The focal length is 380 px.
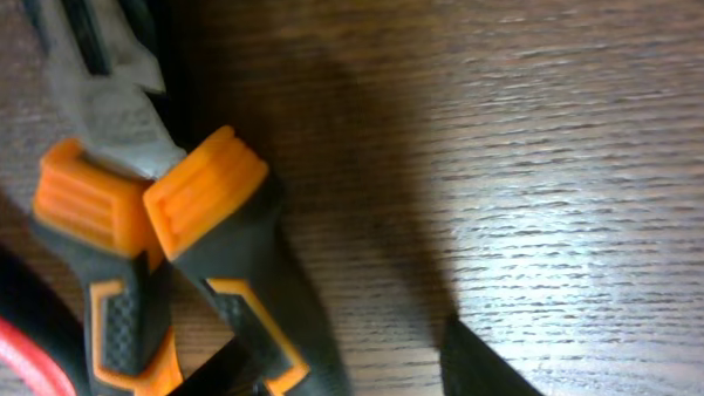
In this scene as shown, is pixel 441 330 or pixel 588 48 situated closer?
pixel 588 48

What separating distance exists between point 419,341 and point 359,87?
0.216 ft

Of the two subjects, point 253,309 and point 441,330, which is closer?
point 253,309

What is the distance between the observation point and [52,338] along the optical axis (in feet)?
0.32

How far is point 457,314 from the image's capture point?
0.09m

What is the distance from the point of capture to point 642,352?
0.313 ft

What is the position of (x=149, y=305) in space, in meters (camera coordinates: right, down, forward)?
(-0.041, 0.022, 0.076)

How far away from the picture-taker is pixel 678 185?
75mm

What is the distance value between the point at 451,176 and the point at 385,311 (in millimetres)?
38

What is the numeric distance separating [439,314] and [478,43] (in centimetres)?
6.2

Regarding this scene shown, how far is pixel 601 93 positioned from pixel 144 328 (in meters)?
0.10

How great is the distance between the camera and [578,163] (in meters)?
0.07

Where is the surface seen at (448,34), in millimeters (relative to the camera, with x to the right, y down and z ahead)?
(17, -28, 65)

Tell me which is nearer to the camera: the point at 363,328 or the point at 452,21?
the point at 452,21

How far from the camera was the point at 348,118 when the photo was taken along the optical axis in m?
0.07

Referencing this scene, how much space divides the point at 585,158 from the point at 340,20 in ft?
0.18

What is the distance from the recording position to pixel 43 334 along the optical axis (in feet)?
0.31

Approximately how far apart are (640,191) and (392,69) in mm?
56

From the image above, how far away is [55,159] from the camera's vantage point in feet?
0.20

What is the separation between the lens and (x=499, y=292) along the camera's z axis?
89mm

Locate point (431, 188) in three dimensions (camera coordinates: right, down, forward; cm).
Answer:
(1.6, -0.2, 7.8)
